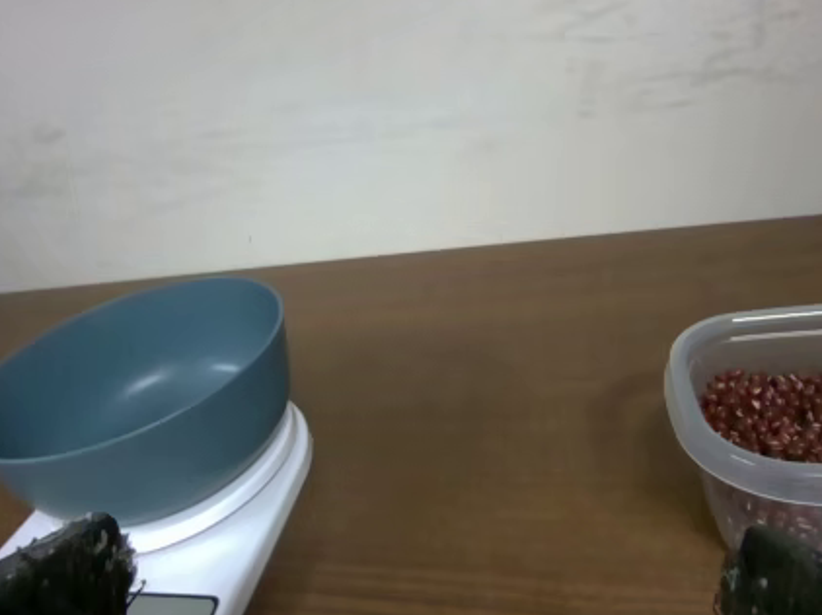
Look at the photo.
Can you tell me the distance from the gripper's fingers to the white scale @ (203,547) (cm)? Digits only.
25.6
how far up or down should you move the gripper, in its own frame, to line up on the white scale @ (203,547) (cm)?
down 16.0
